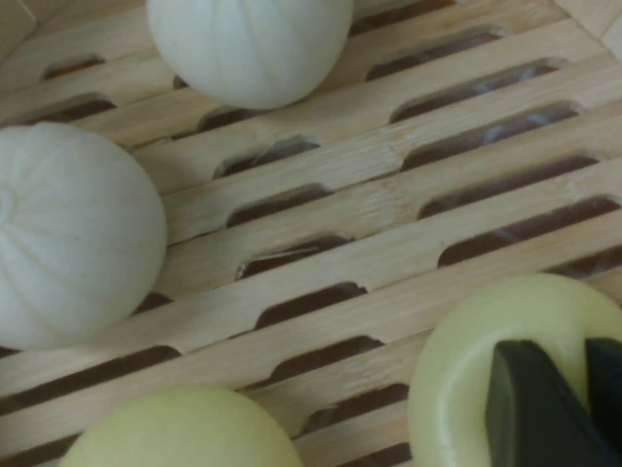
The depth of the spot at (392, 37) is 16.1 centimeters.
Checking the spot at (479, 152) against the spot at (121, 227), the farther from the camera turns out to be the spot at (479, 152).
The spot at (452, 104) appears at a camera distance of 15.7 centimeters.
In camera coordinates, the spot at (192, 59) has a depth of 13.6 centimeters.
